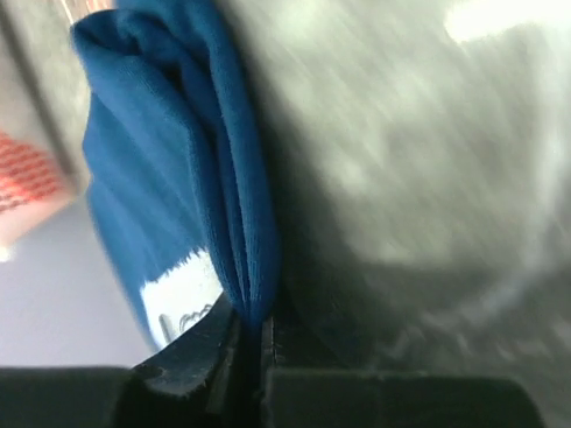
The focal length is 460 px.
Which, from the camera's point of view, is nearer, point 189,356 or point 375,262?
point 189,356

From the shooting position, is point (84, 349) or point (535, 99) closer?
point (535, 99)

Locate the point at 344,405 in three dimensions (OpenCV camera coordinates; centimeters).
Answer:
(0.4, 1.3, 3.2)

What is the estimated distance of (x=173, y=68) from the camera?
0.430ft

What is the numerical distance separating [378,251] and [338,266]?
1.9 cm

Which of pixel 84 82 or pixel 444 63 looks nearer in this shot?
pixel 444 63

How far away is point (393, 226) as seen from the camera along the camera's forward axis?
0.317ft

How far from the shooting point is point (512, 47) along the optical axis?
0.062 metres

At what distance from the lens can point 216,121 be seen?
0.407 ft

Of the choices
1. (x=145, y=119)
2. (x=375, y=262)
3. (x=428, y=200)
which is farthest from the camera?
(x=145, y=119)

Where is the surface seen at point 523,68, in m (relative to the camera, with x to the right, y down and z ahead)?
(0.032, -0.019, 0.062)

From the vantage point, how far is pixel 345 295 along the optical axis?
0.123 m

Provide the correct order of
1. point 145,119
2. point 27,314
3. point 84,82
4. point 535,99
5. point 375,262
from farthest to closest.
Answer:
point 27,314 → point 84,82 → point 145,119 → point 375,262 → point 535,99

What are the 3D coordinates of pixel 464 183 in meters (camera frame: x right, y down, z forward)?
(0.030, -0.005, 0.077)

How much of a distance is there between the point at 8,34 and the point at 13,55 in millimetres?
21

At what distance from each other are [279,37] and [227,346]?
0.068 m

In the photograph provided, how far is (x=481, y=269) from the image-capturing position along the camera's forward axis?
8.1cm

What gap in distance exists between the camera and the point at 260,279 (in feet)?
0.374

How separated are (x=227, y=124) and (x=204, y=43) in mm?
24

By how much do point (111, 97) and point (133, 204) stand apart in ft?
0.208

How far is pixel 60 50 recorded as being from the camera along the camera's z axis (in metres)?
0.301

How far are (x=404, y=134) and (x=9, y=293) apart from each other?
29.79 inches

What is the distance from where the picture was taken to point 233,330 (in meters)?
0.097
